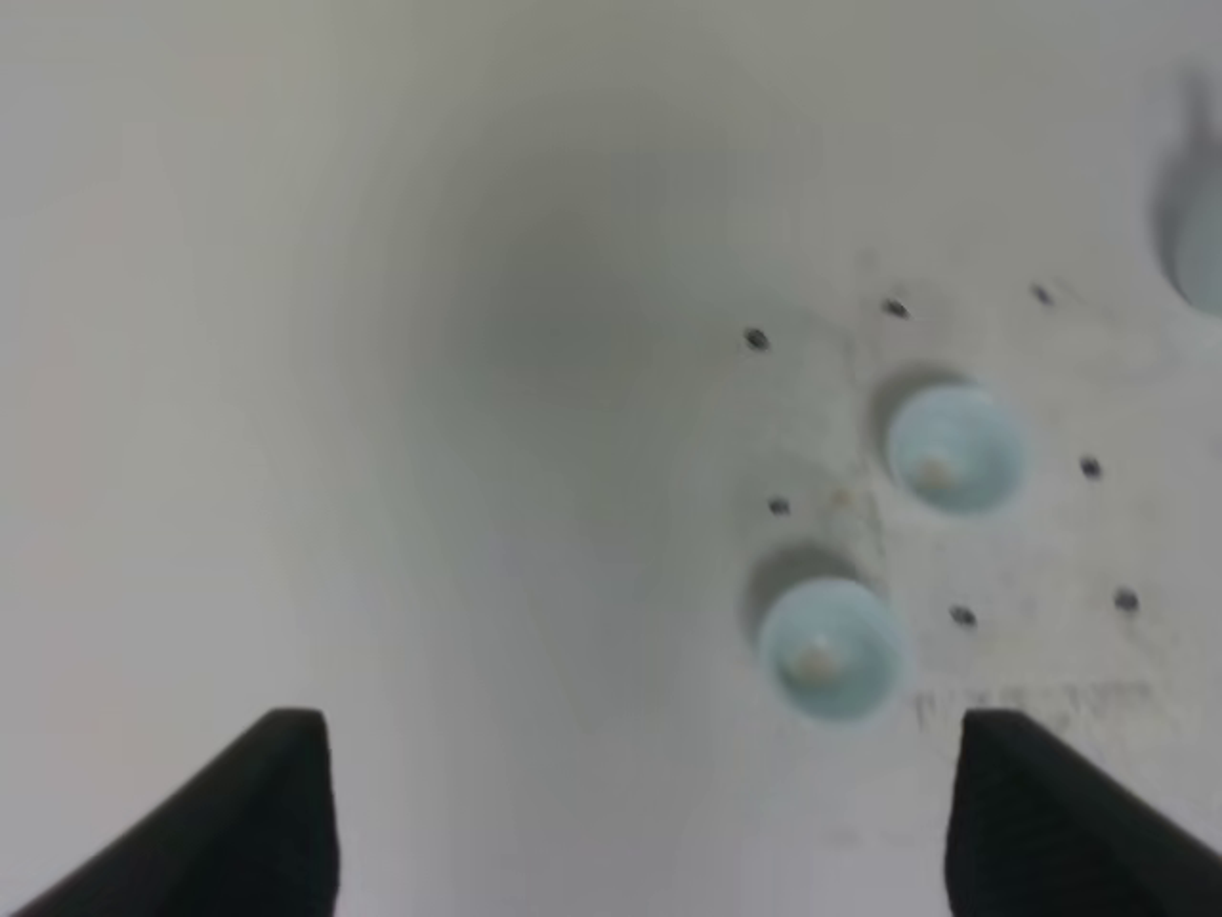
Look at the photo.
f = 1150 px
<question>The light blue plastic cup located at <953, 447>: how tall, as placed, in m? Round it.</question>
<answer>Approximately 0.04 metres</answer>
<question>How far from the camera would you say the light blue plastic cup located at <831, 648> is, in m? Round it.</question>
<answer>Approximately 0.47 metres</answer>
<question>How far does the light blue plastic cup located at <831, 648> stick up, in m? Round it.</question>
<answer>Approximately 0.04 metres</answer>
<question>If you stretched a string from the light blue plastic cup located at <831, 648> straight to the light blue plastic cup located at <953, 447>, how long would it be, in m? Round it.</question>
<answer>Approximately 0.10 metres</answer>
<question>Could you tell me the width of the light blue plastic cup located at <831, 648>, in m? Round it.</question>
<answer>Approximately 0.06 metres</answer>
